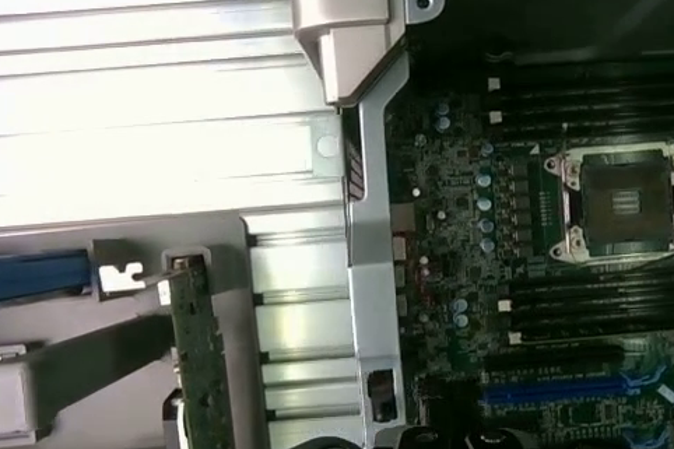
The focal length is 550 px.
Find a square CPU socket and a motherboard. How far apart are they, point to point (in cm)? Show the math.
Square CPU socket: at (628, 192), depth ~ 35.4 cm
Motherboard: at (618, 232), depth ~ 35.4 cm
Difference across the image ~ 2.7 cm
Depth difference = 35.4 - 35.4 = 0.0 cm
Total distance = sqrt(difference across the image**2 + depth difference**2) = sqrt(2.7**2 + 0.0**2) = 2.7 cm
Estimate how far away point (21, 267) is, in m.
0.27
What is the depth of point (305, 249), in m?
0.37
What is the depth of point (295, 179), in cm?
36.8
